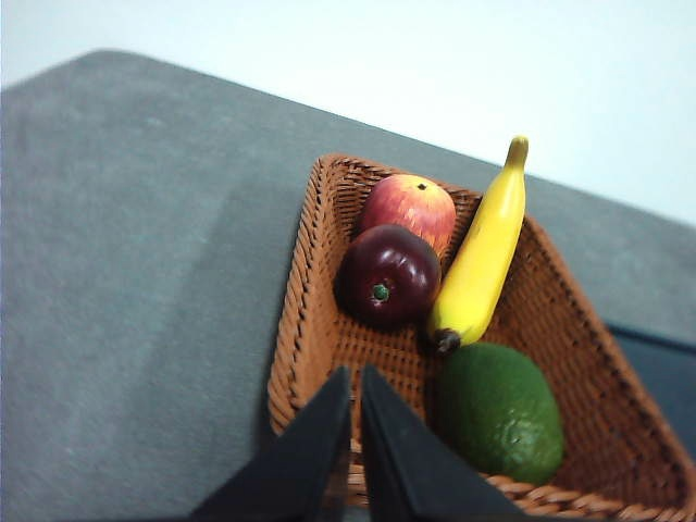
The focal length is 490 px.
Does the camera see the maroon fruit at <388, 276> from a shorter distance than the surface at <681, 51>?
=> Yes
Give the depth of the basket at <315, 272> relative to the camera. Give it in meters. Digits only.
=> 0.258
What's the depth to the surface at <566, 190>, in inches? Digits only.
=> 28.8
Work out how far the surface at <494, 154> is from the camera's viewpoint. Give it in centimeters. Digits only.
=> 72.2
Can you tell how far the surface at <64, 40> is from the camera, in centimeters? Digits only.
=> 62.6
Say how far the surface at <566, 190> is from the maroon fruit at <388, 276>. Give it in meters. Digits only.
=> 0.538
